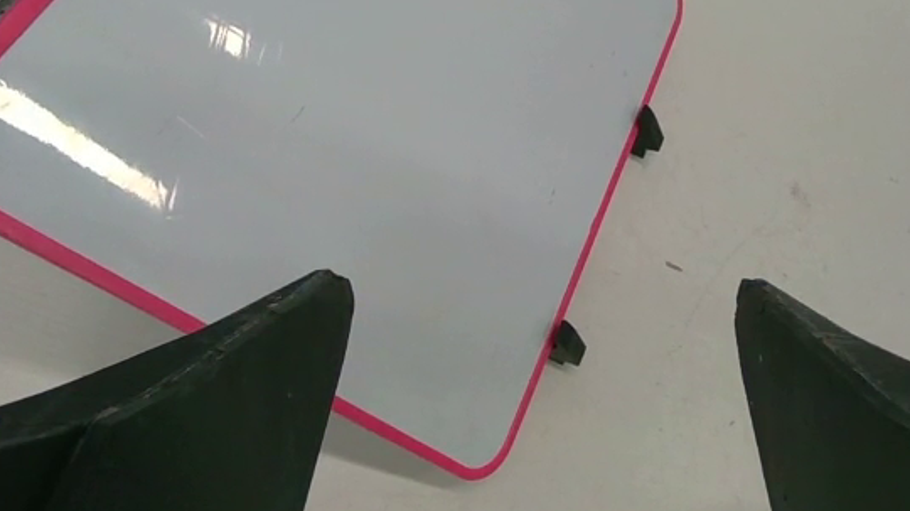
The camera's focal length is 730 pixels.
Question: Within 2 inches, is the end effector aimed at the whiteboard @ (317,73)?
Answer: no

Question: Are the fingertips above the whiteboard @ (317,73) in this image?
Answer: no

